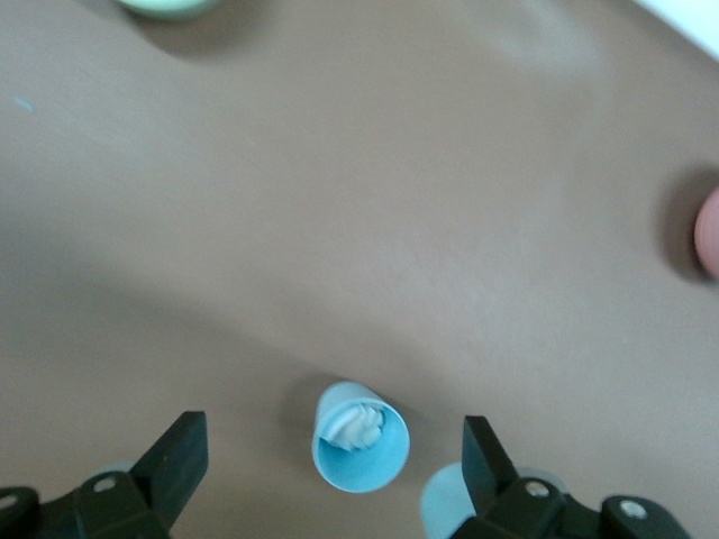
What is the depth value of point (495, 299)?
Its depth is about 43.9 centimetres.

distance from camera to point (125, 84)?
36.8 centimetres or so.

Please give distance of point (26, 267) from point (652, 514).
44.0 centimetres or so.

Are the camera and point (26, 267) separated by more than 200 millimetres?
yes

